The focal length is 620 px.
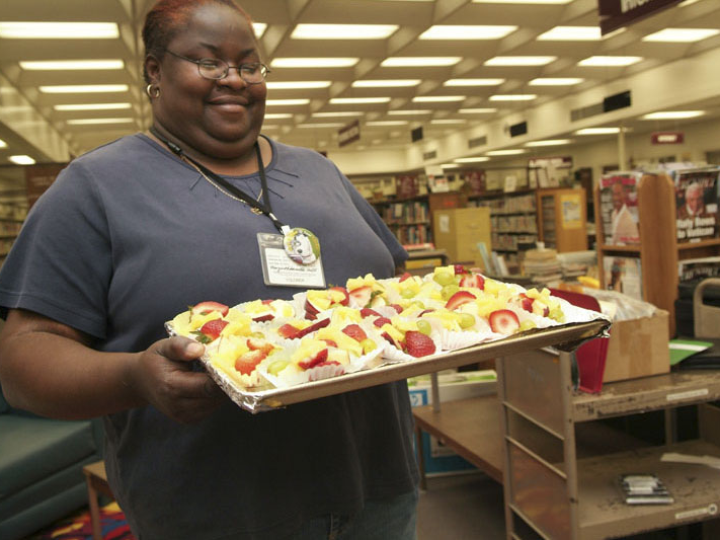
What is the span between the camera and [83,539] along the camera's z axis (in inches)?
136

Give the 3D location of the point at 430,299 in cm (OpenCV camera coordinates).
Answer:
(15, 6, 131)

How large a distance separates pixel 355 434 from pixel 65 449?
3.09m

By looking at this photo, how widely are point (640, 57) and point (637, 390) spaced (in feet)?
32.1

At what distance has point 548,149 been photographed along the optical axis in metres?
17.8

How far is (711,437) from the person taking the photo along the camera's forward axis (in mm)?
2633

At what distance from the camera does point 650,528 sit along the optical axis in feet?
6.84

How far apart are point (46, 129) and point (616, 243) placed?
435 inches

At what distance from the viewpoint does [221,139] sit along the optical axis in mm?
1171

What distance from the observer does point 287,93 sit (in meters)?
11.2

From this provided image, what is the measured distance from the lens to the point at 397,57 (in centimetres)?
902

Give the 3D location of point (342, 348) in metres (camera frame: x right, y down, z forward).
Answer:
(-0.03, 0.12, 0.98)

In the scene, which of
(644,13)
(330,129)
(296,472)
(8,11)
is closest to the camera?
(296,472)

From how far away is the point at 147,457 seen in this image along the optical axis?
102 cm

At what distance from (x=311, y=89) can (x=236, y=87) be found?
1039 cm

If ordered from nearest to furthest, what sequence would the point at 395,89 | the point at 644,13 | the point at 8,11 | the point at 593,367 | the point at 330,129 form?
the point at 593,367, the point at 644,13, the point at 8,11, the point at 395,89, the point at 330,129

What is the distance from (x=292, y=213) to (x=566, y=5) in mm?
7202

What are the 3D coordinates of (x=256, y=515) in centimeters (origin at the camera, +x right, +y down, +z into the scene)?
(-17, 40, 102)

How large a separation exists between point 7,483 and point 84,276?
2878 millimetres

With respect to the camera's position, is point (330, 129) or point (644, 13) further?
point (330, 129)

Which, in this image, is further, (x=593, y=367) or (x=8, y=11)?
(x=8, y=11)

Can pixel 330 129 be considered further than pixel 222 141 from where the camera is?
Yes

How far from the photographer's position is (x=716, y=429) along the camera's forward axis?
260cm
